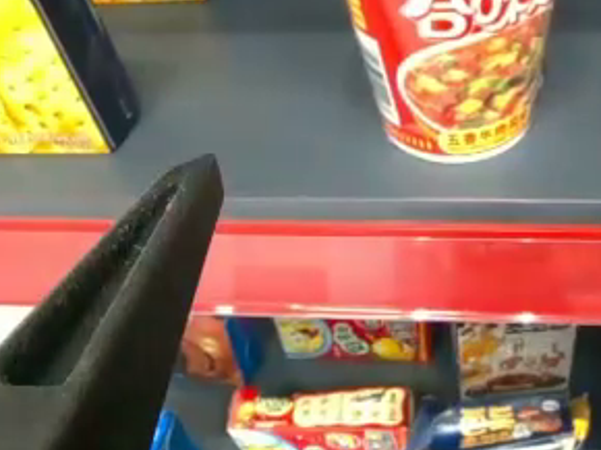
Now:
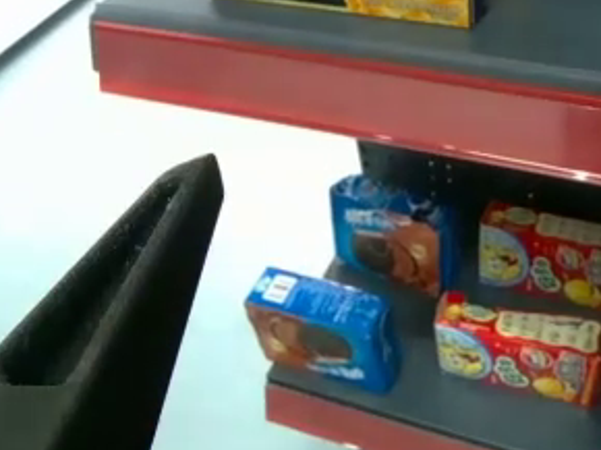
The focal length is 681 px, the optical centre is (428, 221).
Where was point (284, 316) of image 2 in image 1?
out of view
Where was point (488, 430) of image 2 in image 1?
out of view
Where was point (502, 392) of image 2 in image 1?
out of view
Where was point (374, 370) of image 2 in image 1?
out of view
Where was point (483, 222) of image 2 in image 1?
hidden
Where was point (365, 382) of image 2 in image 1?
out of view
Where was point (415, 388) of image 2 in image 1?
out of view
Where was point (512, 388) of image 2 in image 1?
out of view
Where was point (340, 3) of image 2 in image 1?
out of view
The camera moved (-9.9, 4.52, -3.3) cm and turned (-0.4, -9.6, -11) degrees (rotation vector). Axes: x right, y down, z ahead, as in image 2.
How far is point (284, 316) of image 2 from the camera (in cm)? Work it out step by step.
In image 1: out of view, so can't triangulate
Depth ≈ 58.0 cm
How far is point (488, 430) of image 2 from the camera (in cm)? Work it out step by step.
In image 1: out of view, so can't triangulate
Depth ≈ 58.2 cm
